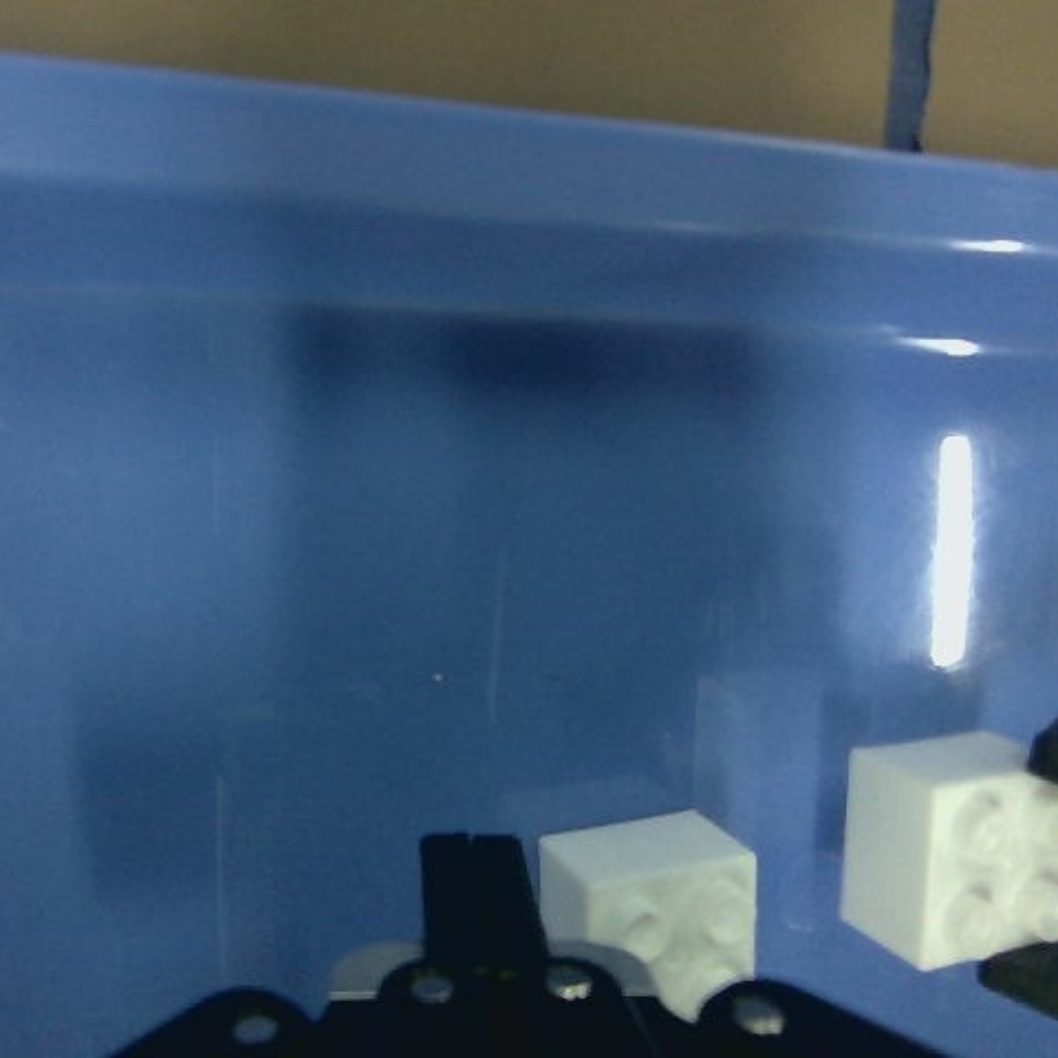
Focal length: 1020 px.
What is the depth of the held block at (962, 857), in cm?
19.3
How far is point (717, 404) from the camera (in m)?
0.183
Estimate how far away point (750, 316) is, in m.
0.179
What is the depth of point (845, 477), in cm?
19.3
